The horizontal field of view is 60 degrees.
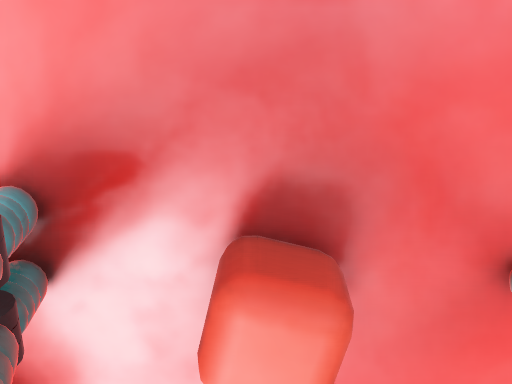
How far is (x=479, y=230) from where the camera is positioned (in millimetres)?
126

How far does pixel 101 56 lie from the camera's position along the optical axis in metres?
0.113

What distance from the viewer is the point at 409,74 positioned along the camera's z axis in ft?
0.367

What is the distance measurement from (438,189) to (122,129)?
3.45 inches

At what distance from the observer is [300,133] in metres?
0.118

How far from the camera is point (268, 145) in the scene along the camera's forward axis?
4.71 inches

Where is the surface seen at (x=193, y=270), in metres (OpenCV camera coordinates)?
(-0.019, 0.024, 0.133)

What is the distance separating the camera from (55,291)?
13.8 centimetres

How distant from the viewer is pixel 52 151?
122 millimetres

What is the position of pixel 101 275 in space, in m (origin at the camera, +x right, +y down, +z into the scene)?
(-0.047, 0.025, 0.135)

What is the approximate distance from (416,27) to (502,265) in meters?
0.073

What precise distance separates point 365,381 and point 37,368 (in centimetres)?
10.9

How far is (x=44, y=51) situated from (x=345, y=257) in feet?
0.324

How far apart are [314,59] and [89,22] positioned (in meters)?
0.057

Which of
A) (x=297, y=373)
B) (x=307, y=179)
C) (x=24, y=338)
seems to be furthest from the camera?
(x=24, y=338)

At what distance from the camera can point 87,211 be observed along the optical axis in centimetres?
12.8

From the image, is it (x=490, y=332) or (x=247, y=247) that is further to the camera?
(x=490, y=332)

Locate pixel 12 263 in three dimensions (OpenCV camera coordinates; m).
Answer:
(-0.070, 0.021, 0.127)

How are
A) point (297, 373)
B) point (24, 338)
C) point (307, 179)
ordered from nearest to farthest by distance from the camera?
1. point (297, 373)
2. point (307, 179)
3. point (24, 338)

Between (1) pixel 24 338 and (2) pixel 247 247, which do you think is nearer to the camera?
(2) pixel 247 247

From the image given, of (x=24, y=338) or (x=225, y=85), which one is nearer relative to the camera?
(x=225, y=85)

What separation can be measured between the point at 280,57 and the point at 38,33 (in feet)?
0.201

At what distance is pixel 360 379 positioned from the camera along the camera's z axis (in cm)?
14.5
